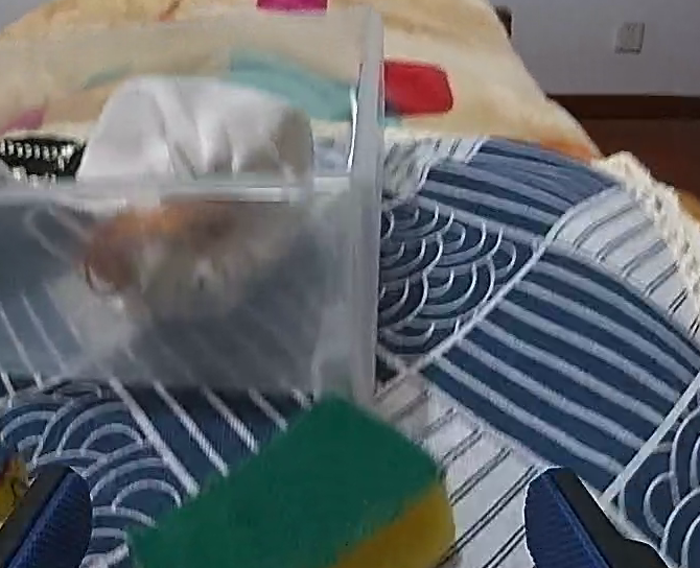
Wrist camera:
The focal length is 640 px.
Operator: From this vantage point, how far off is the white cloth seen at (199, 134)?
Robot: About 0.167 m
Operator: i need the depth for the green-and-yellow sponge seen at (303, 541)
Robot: About 0.120 m
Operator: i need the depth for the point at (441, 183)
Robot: About 0.272 m
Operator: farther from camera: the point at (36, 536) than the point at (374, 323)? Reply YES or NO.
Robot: NO
